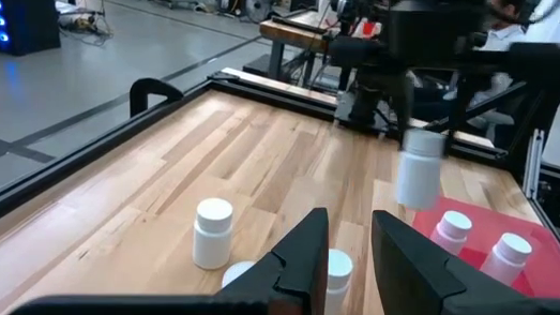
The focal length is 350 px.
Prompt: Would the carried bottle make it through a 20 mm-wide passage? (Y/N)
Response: N

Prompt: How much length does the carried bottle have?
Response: ~76 mm

